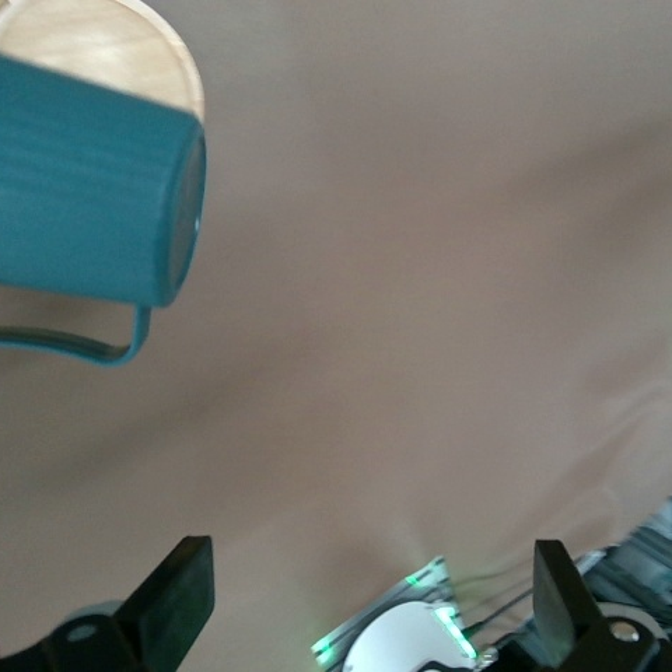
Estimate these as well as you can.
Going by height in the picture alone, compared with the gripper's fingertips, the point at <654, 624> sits lower.
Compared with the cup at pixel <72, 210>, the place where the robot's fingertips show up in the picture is lower.
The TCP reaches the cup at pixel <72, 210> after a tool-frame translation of 11.4 cm to the left, 10.7 cm up and 4.2 cm forward.
